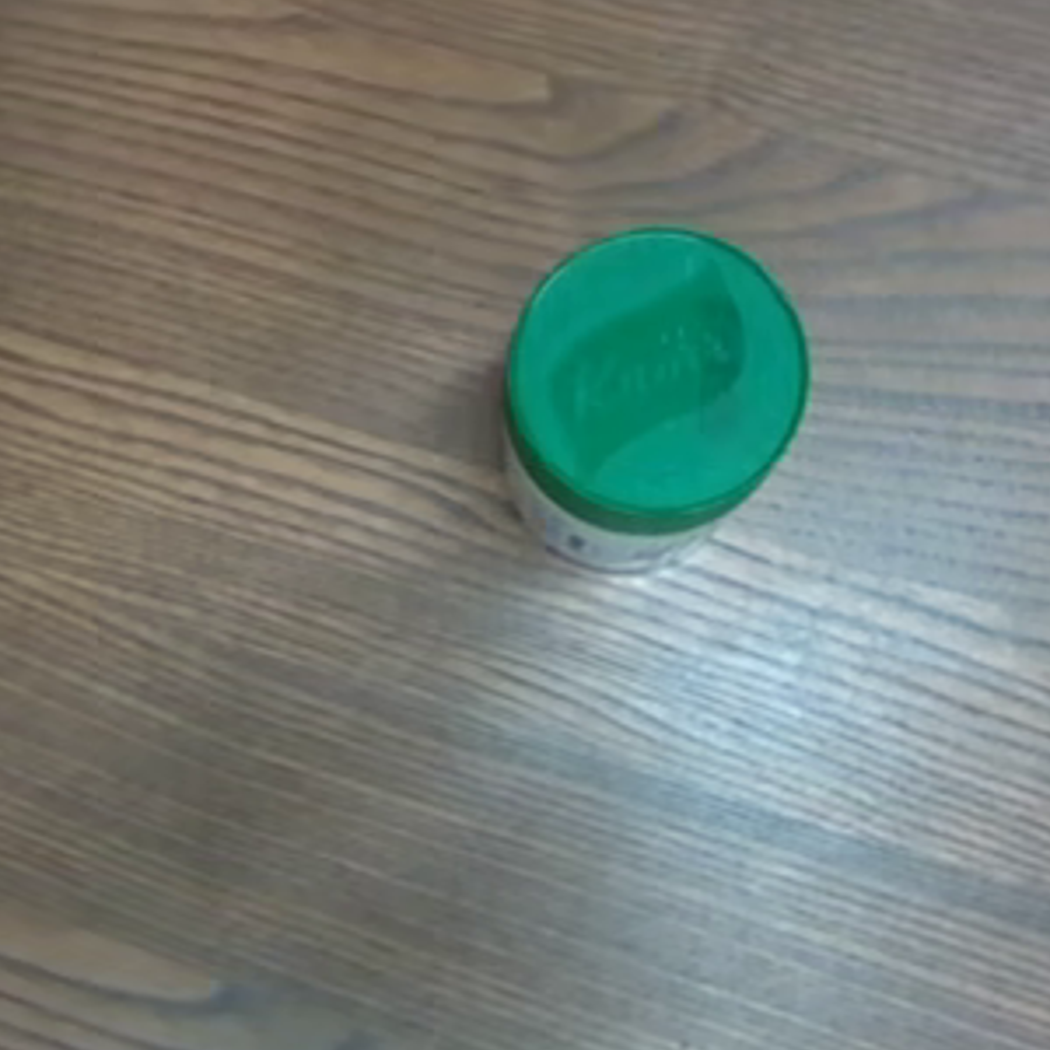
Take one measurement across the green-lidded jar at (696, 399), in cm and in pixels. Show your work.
Real size ~ 6.4 cm
Edges: (505, 399), (806, 399)
Apparent size = 806 - 505 = 301 px
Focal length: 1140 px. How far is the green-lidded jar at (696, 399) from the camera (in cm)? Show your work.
Depth = focal length * real size / apparent size = 1140 * 6.4 / 301 = 24.2 cm
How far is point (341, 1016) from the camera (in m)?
0.316
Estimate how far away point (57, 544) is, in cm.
33.8
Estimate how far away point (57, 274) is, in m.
0.348
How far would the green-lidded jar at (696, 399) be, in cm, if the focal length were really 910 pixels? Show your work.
Depth = focal length * real size / apparent size = 910 * 6.4 / 301 = 19.3 cm
